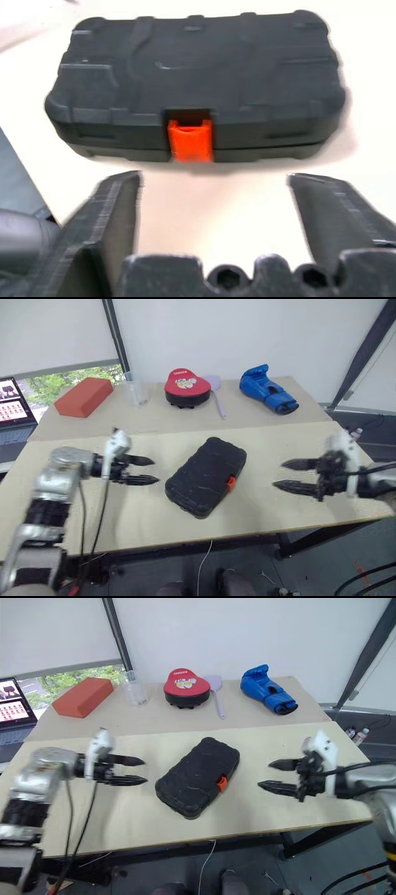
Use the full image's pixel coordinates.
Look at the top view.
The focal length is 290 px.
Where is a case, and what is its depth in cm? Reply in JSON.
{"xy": [200, 72], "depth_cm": 22.6}
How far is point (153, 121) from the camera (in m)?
0.201
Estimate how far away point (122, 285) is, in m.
0.053
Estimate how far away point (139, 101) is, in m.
0.212
